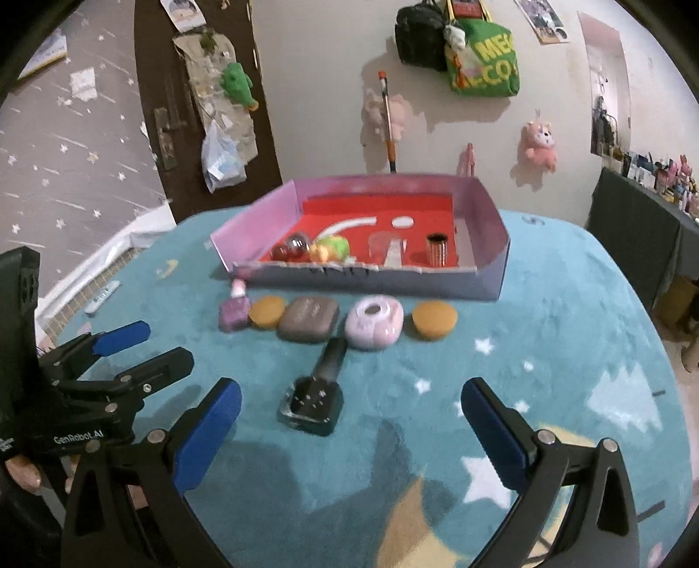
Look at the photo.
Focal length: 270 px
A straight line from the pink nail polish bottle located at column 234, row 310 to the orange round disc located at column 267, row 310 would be 3.6 centimetres long.
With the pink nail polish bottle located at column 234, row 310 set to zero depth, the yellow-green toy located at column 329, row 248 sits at 3.8 centimetres.
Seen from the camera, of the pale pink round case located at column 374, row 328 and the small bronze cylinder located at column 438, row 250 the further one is the small bronze cylinder.
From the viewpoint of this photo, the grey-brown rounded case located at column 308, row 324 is 21.9 centimetres away.
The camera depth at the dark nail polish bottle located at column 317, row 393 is 16.5 centimetres.
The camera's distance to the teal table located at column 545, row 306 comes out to 21.5 centimetres.
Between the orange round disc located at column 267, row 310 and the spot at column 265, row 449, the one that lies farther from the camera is the orange round disc located at column 267, row 310.
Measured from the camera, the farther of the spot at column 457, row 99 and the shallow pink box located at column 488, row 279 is the spot at column 457, row 99.
